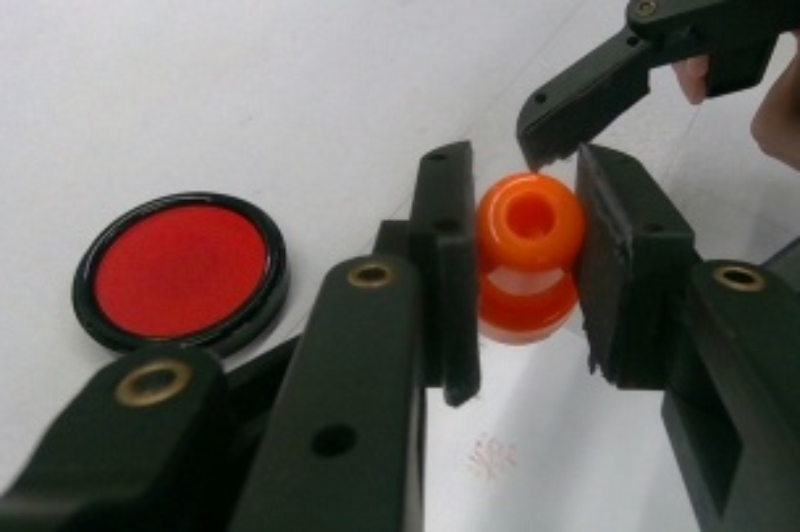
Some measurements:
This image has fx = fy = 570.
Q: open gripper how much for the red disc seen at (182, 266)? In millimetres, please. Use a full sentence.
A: To grasp the red disc seen at (182, 266), the gripper must open about 54 mm.
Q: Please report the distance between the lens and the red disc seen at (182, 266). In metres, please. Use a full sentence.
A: Looking through the camera, the red disc seen at (182, 266) is about 0.196 m away.
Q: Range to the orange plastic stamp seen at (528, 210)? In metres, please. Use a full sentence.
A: The distance from the camera to the orange plastic stamp seen at (528, 210) is 0.106 m.
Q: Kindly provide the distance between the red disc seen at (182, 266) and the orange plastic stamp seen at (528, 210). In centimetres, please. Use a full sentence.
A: The estimated distance from the orange plastic stamp seen at (528, 210) to the red disc seen at (182, 266) is 14.4 cm.
